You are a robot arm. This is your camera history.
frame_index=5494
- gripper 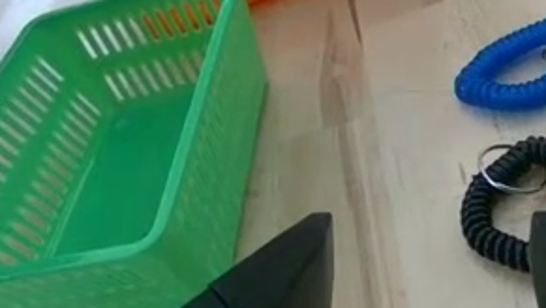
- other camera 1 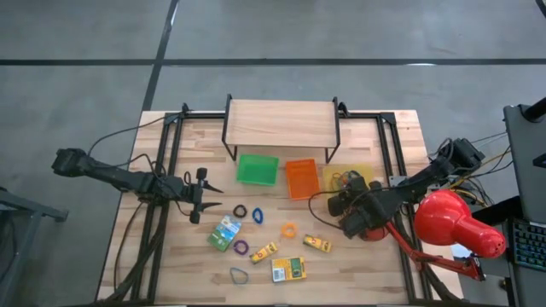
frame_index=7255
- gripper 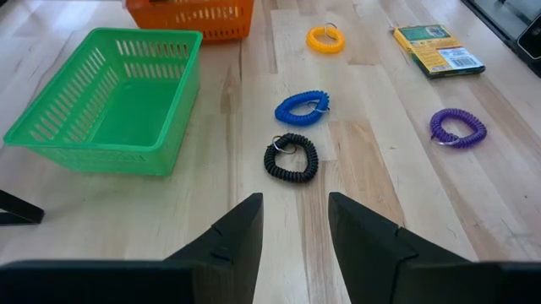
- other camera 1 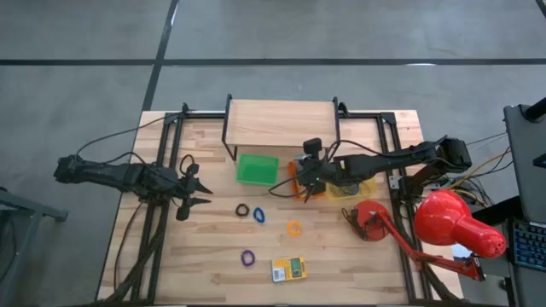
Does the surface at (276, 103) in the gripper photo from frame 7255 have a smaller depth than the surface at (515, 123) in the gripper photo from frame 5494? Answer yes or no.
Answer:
No.
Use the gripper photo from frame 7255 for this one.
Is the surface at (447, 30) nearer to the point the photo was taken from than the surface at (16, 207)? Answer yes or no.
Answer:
No.
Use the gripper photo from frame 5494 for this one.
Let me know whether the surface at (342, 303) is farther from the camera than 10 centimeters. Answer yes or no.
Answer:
Yes.
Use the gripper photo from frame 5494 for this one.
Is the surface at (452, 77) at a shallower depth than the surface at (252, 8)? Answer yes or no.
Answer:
Yes.
